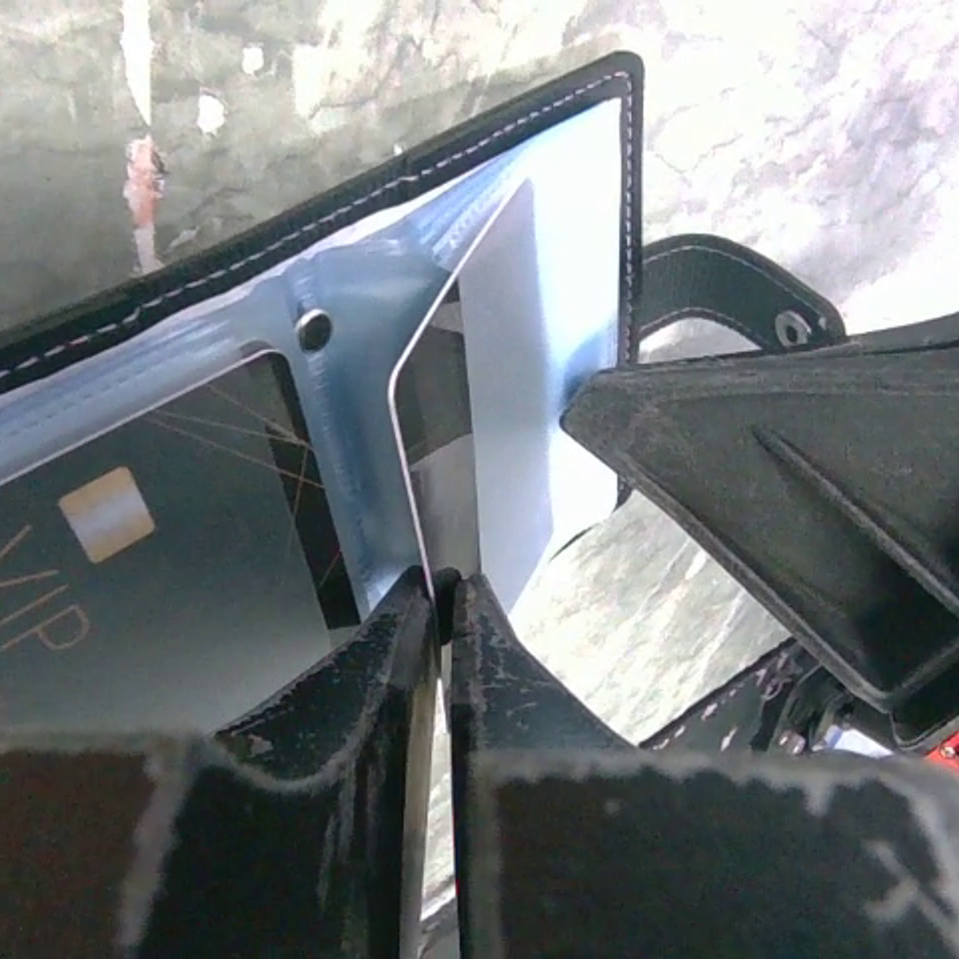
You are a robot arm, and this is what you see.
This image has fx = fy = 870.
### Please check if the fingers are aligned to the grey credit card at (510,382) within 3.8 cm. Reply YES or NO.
YES.

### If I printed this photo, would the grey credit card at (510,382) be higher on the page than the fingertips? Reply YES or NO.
YES.

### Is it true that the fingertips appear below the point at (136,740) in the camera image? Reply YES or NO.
NO.

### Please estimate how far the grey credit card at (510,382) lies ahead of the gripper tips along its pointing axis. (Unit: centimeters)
3.1 cm more.

